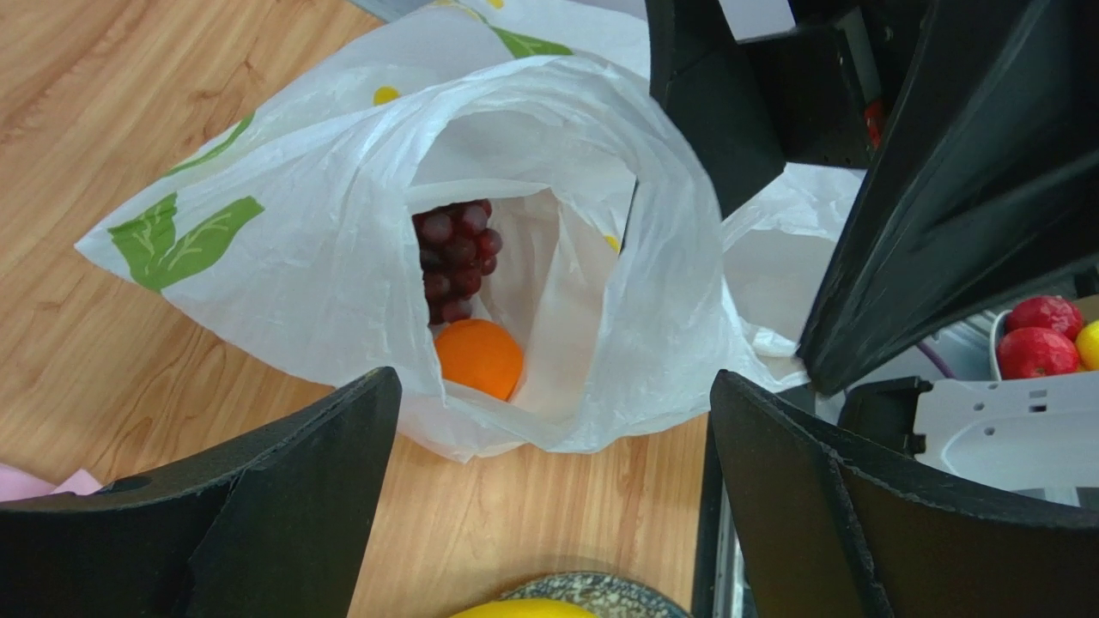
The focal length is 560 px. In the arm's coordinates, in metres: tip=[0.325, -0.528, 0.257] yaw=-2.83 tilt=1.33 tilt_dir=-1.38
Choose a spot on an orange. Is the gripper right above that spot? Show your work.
Orange: pixel (478, 350)
Spot straight below the gripper: (388, 485)
Error right in the picture ~ 0.036 m
Error up in the picture ~ 0.078 m
Picture right, in the arm's axes = (cos(yaw), sin(yaw)) = (cos(-2.83), sin(-2.83)) = (-0.952, -0.307)
Picture up, in the arm's axes = (-sin(yaw), cos(yaw)) = (0.307, -0.952)
Move = error right * picture right + error up * picture up = 0.036 * (-0.952, -0.307) + 0.078 * (0.307, -0.952) = (-0.010, -0.085) m
New position = tip + move = (0.325, -0.528) + (-0.010, -0.085) = (0.315, -0.613) m
Distance to move = sqrt((-0.010)**2 + (-0.085)**2) = 0.086 m
Lined up (within 0.02 m)? 0.086 >= 0.02, so no
